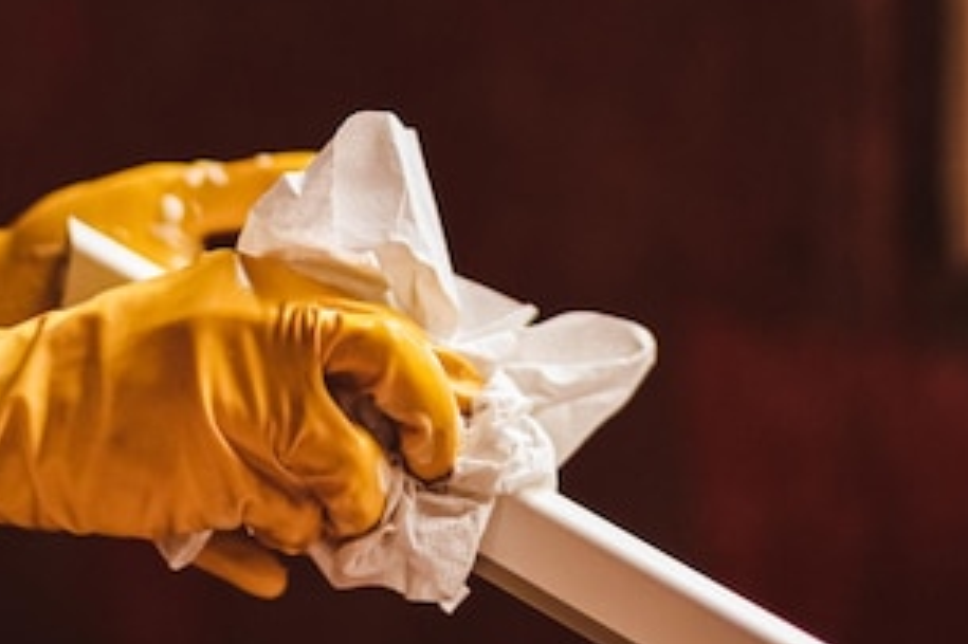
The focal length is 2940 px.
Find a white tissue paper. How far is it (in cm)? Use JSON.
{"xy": [417, 277], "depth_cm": 104.2}
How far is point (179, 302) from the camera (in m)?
1.013
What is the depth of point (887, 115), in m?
1.482
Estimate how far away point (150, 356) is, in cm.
100.0
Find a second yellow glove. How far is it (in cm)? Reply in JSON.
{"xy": [166, 417], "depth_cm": 99.1}
